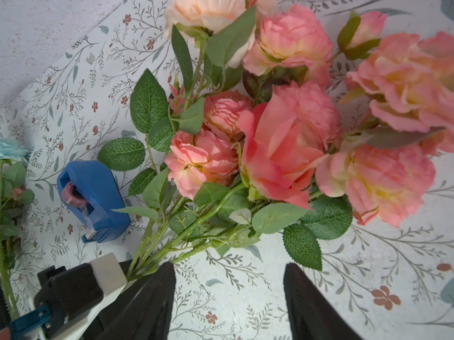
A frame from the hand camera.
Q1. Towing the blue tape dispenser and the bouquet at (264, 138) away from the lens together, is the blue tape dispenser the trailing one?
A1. no

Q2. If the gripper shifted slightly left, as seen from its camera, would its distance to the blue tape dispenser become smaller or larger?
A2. smaller

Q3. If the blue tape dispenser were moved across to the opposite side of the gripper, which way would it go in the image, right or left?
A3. right

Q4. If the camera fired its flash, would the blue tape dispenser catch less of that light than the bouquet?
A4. yes

